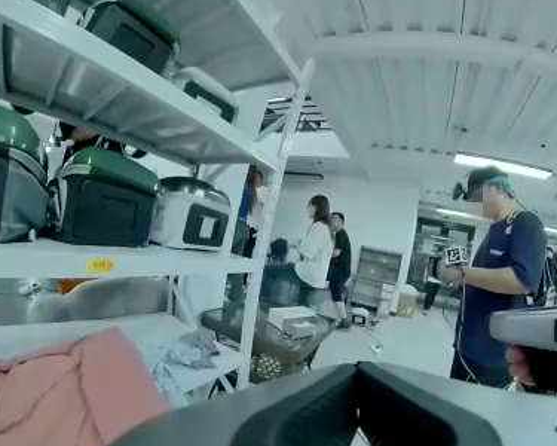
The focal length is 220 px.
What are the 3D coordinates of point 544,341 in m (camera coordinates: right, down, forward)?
(0.190, 0.087, 0.074)

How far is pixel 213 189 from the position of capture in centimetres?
93.0

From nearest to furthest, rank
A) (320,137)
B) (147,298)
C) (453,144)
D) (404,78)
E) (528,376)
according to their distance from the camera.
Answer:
1. (528,376)
2. (147,298)
3. (404,78)
4. (453,144)
5. (320,137)

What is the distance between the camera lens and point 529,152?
163.9 centimetres

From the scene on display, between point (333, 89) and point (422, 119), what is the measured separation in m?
1.143

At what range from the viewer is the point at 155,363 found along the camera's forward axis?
2.001 feet

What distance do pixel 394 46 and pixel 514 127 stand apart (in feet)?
5.614

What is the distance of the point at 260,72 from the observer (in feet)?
3.279

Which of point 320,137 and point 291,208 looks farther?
point 291,208

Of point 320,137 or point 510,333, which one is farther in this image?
point 320,137

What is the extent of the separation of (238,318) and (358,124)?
291.8cm

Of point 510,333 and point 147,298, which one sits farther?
point 147,298

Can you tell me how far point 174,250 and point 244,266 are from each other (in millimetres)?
255

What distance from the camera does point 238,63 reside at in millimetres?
969

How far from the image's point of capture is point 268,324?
1.215 metres

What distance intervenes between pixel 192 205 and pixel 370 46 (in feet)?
5.755

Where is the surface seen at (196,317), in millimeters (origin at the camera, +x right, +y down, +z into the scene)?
(-478, 511, 1226)

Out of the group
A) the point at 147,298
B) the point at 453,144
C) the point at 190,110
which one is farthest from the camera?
the point at 453,144

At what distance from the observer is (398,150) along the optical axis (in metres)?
3.090

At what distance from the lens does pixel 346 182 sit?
4729mm

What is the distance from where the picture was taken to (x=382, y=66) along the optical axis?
1.782 m

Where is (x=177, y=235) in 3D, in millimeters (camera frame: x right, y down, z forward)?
(-348, 38, 787)

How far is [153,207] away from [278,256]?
4.726 m
